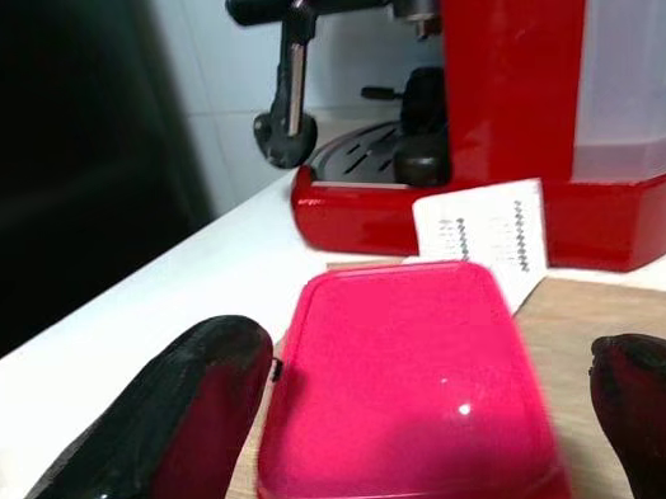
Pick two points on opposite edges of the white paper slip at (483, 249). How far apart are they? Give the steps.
Physical size ≈ 7.3 cm
Edges: (418, 255), (546, 244)
Size in pixels = √((546 - 418)² + (255 - 244)²) = 128 px
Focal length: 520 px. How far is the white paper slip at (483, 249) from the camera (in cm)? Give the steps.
Depth = focal length · physical size / size in pixels = 520 · 7.3 / 128 = 29.7 cm
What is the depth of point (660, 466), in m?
0.08
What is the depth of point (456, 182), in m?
0.29
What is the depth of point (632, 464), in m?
0.09
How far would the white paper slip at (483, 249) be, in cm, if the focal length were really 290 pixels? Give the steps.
Depth = focal length · physical size / size in pixels = 290 · 7.3 / 128 = 16.5 cm
